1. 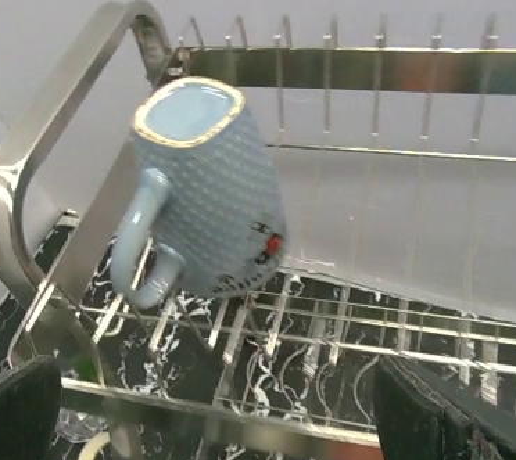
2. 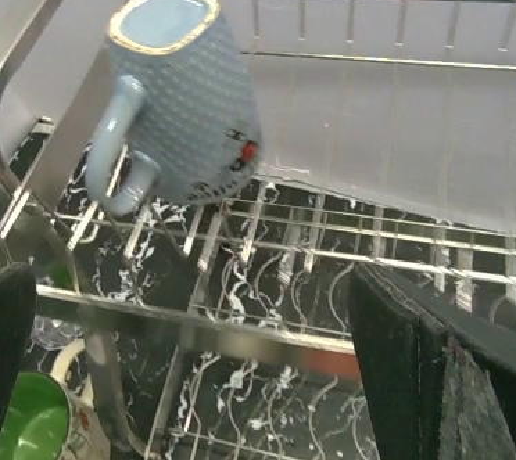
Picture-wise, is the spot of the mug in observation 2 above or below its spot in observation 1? above
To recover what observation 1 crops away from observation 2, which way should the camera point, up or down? down
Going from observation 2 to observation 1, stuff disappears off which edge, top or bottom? bottom
